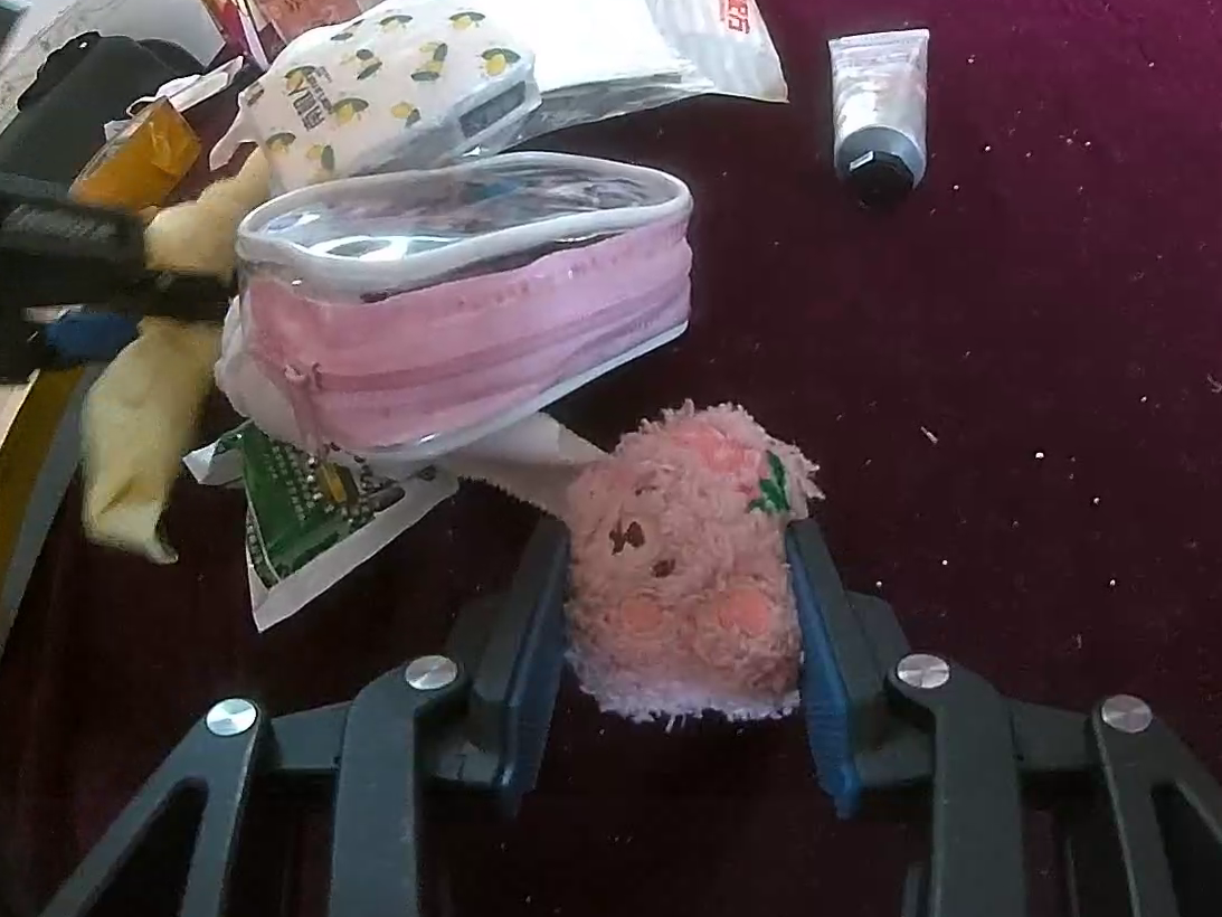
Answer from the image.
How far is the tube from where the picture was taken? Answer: 17.5 cm
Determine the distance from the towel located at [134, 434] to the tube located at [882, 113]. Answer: 24.0 cm
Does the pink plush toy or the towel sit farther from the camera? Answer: the towel
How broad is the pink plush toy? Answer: 3.5 cm
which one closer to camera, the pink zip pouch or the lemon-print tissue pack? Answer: the pink zip pouch
